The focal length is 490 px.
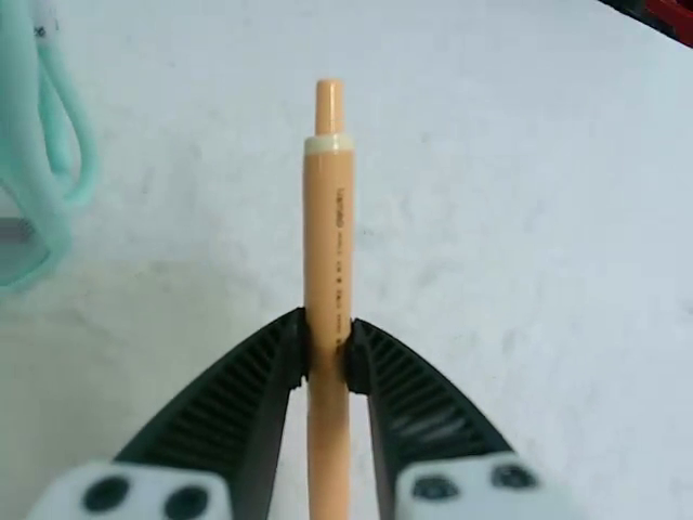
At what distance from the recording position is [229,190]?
231 mm

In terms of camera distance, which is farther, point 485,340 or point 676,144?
point 676,144

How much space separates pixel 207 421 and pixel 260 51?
0.759 feet

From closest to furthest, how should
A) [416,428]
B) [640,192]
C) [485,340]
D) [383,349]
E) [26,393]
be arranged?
1. [416,428]
2. [383,349]
3. [26,393]
4. [485,340]
5. [640,192]

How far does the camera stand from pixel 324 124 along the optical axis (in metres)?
0.113

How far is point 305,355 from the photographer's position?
12.9 cm

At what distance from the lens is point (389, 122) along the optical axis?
0.897 ft

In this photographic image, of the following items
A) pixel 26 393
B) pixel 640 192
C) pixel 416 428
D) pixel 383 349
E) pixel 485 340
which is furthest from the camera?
pixel 640 192

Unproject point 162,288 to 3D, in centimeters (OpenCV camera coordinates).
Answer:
(-8.1, 1.2, 20.5)

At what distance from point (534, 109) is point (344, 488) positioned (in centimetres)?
25.9

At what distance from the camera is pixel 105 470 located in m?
0.074

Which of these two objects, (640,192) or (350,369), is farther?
(640,192)

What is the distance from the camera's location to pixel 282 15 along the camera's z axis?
0.284 metres

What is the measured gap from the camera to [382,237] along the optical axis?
9.60 inches

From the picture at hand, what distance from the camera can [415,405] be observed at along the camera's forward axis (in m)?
0.102

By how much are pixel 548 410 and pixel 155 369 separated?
175mm

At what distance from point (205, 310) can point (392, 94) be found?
163 mm

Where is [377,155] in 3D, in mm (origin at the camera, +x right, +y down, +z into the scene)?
(11, -57, 263)

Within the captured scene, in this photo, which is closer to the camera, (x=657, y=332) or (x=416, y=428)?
(x=416, y=428)

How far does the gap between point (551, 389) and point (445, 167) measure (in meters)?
0.127

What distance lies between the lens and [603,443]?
23.0 centimetres

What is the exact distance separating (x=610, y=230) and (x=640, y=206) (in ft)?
0.109

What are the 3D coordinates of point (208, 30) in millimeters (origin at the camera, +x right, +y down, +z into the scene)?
(-81, -125, 266)
